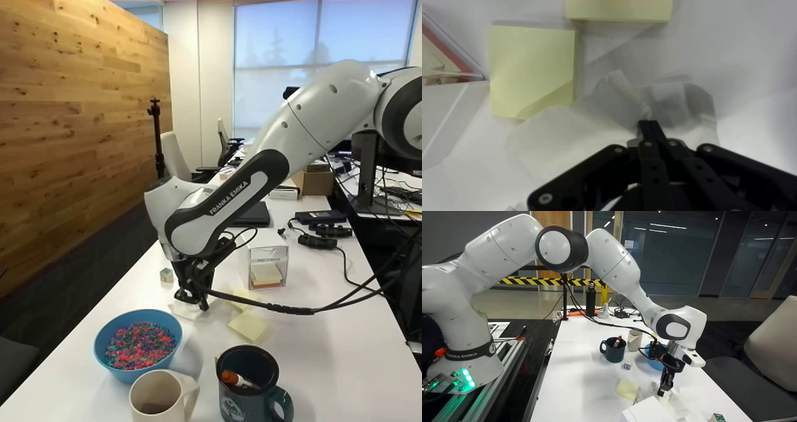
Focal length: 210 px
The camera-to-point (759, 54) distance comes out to 14.7 centimeters.
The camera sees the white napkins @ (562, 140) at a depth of 18.1 centimeters.
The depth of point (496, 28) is 17.6 centimeters.
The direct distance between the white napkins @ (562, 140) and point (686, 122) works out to 10.1 centimeters.
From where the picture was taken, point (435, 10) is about 19.5 centimeters away.
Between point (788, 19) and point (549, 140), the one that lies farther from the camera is point (549, 140).
